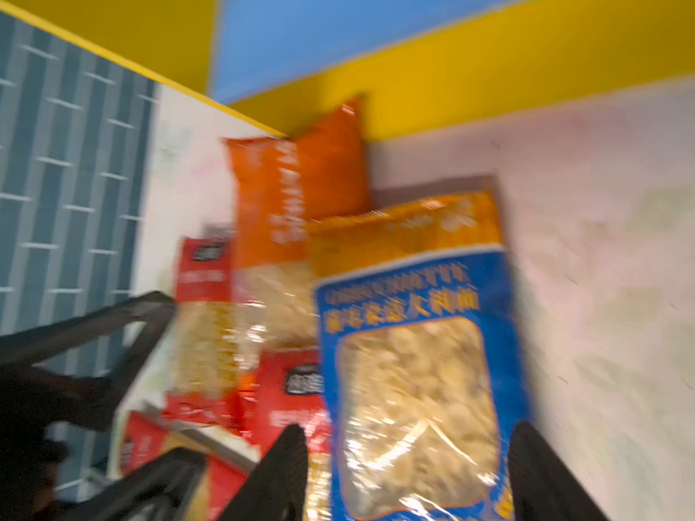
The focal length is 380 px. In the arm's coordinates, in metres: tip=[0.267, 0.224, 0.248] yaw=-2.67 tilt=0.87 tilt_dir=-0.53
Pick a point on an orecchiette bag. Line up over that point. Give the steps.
Orecchiette bag: pixel (420, 345)
Where the gripper would land: (564, 357)
Offset right in the image ≈ -0.091 m
Offset up in the image ≈ 0.008 m
Image right, in the arm's axes = (cos(yaw), sin(yaw)) = (cos(-2.67), sin(-2.67)) = (-0.891, -0.454)
Image up, in the arm's axes = (-sin(yaw), cos(yaw)) = (0.454, -0.891)
Move = offset right · image right + offset up · image up = -0.091 · (-0.891, -0.454) + 0.008 · (0.454, -0.891) = (0.085, 0.034) m
New position = tip + move = (0.267, 0.224) + (0.085, 0.034) = (0.352, 0.258) m
Length of the move = √(0.085² + 0.034²) = 0.092 m
Lined up to begin with (within 0.02 m)? 0.092 ≥ 0.02, so no
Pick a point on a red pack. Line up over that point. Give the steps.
Red pack: pixel (202, 395)
Where the gripper would land: (564, 357)
Offset right in the image ≈ -0.379 m
Offset up in the image ≈ -0.052 m
Image right, in the arm's axes = (cos(yaw), sin(yaw)) = (cos(-2.67), sin(-2.67)) = (-0.891, -0.454)
Image up, in the arm's axes = (-sin(yaw), cos(yaw)) = (0.454, -0.891)
Move = offset right · image right + offset up · image up = -0.379 · (-0.891, -0.454) + (-0.052) · (0.454, -0.891) = (0.314, 0.218) m
New position = tip + move = (0.267, 0.224) + (0.314, 0.218) = (0.581, 0.442) m
Length of the move = √(0.314² + 0.218²) = 0.382 m
Lined up to begin with (within 0.02 m)? 0.382 ≥ 0.02, so no
